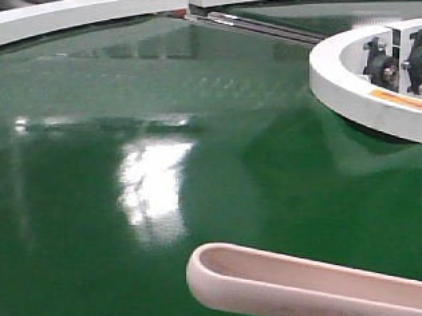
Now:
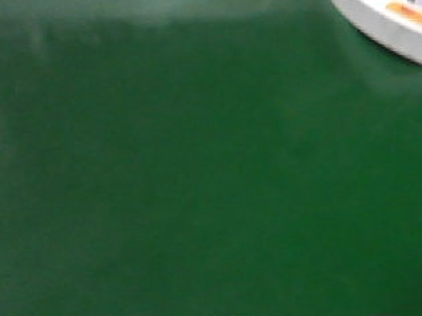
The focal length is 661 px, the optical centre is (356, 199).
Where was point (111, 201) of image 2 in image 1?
[101, 237]
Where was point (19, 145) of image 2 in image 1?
[13, 198]
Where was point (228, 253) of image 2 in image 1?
hidden
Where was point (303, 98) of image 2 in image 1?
[294, 165]
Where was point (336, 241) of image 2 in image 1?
hidden
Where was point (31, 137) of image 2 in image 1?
[26, 193]
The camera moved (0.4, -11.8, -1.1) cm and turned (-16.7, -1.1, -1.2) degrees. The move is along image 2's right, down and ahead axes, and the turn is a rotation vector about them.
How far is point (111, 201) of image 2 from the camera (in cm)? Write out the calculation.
Match in image 1: (101, 237)
Lens distortion: small
With the camera's turn undone = (101, 237) rotated by (16.7, 1.1, 1.2) degrees = (110, 36)
Disparity in y = 36 - 201 = -165 px
Pixels from centre = 36 - 199 = -163 px
Depth = (focal length · move down - pixels from centre · move ahead) / disparity = (661 · (-11.8) - (-163) · (-1.1)) / (-165) = (-7799.8 - 179.3) / (-165) = -7979.1 / (-165) = 48.4 cm
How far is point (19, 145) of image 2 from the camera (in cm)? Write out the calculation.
Match in image 1: (13, 198)
Lens distortion: too large to triangulate
Depth by eye ≈ 52.7 cm
